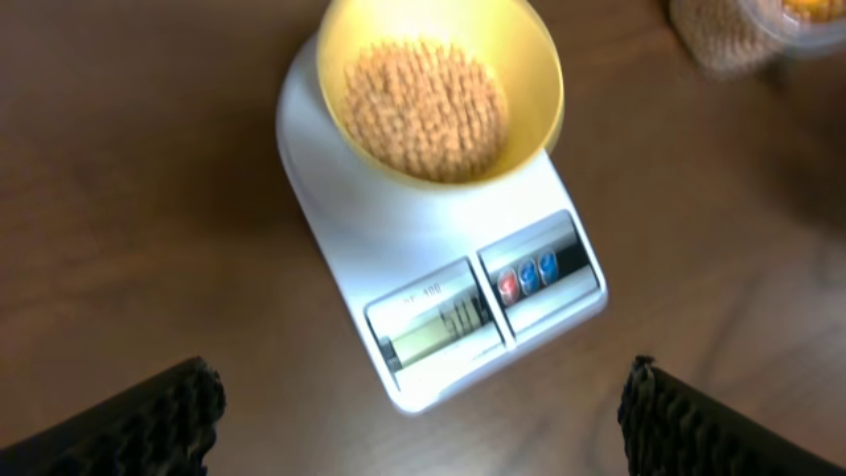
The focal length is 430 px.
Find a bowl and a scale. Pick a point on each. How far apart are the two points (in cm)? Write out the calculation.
Bowl: at (495, 27), depth ≈ 23.1 cm
Scale: at (465, 266), depth ≈ 24.9 cm
Gap in the image plane ≈ 13.1 cm
Depth gap = 24.9 - 23.1 = 1.8 cm
Straight-line distance = sqrt(gap in the image plane^2 + depth gap^2) = sqrt(13.1^2 + 1.8^2) = 13.2 cm
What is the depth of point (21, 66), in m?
0.244
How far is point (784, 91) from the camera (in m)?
0.354
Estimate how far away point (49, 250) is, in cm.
22.9
